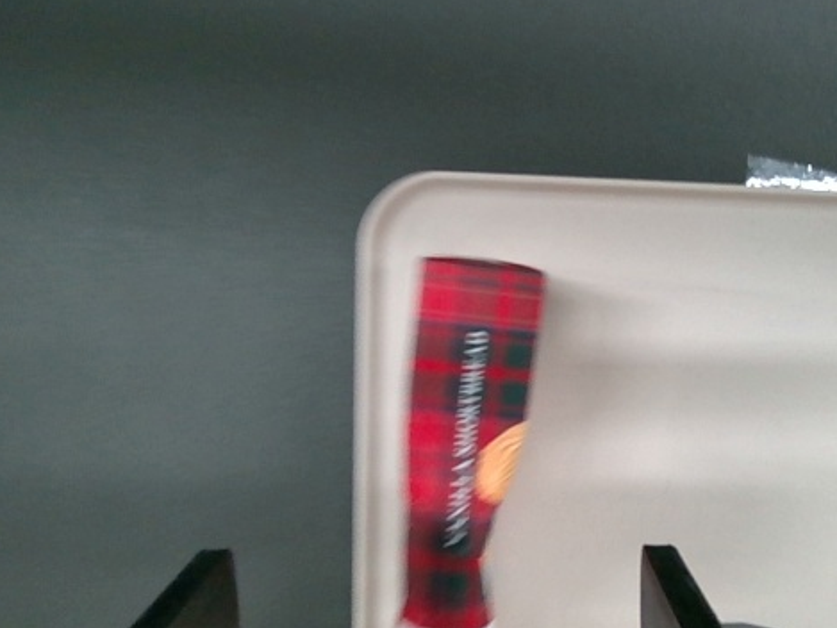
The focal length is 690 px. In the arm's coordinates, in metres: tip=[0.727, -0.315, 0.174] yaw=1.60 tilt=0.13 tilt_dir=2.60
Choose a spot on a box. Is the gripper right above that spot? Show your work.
Box: pixel (470, 446)
Going straight down, the gripper lands at: (433, 486)
Offset right in the image ≈ 0.012 m
Offset up in the image ≈ 0.013 m
Image right, in the arm's axes = (cos(yaw), sin(yaw)) = (cos(1.60), sin(1.60)) = (-0.029, 1.000)
Image up, in the arm's axes = (-sin(yaw), cos(yaw)) = (-1.000, -0.029)
Move = offset right × image right + offset up × image up = 0.012 × (-0.029, 1.000) + 0.013 × (-1.000, -0.029) = (-0.013, 0.012) m
Goal = tip + move = (0.727, -0.315) + (-0.013, 0.012) = (0.714, -0.303) m
Distance to move = √((-0.013)² + 0.012²) = 0.018 m
Lined up (within 0.02 m)? 0.018 < 0.02, so yes
